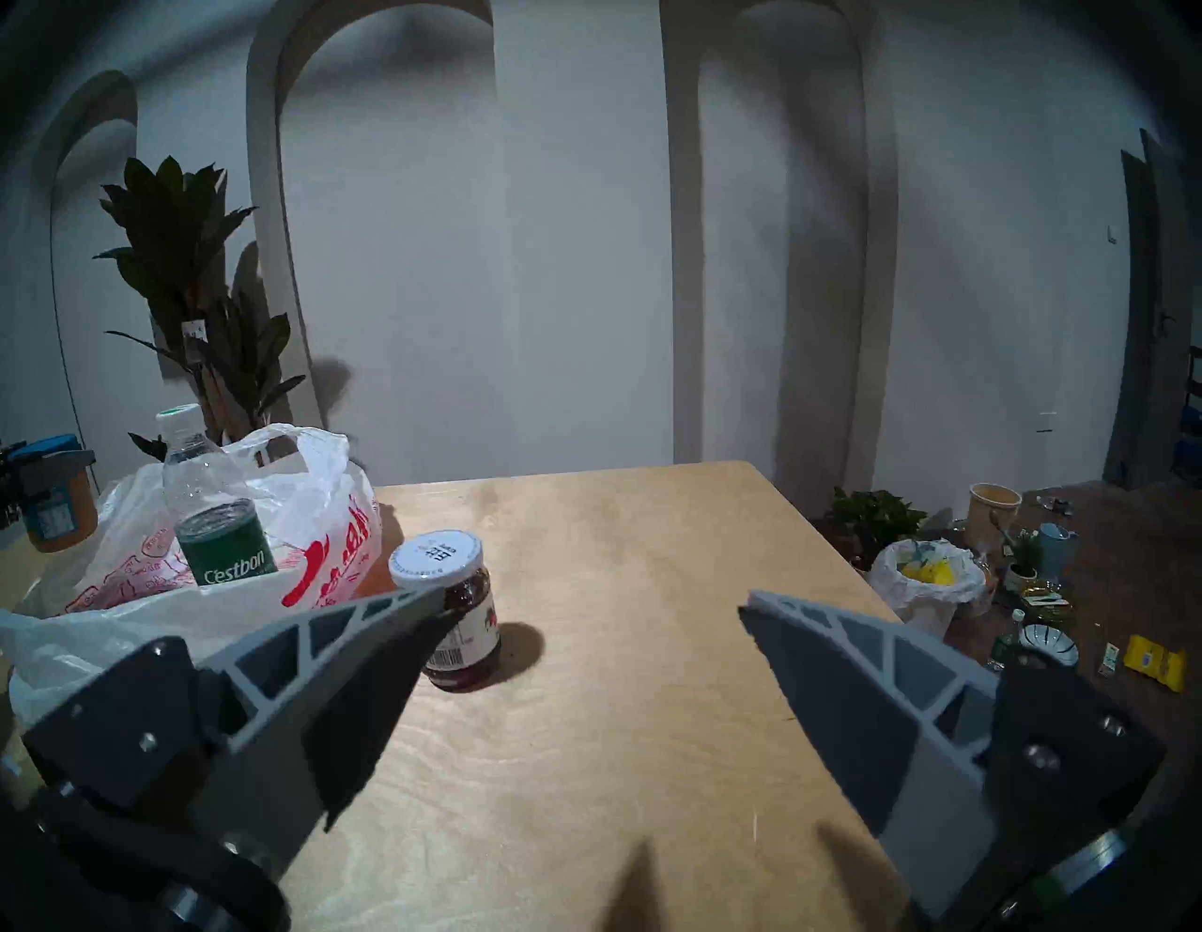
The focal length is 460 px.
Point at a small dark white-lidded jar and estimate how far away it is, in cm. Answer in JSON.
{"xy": [440, 558], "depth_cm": 26.5}
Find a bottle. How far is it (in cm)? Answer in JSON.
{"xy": [219, 532], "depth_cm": 28.8}
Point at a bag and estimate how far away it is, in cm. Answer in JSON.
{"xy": [924, 606], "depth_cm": 113.2}
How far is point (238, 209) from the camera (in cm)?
114.8
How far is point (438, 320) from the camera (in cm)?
157.4
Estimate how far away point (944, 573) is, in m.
1.155
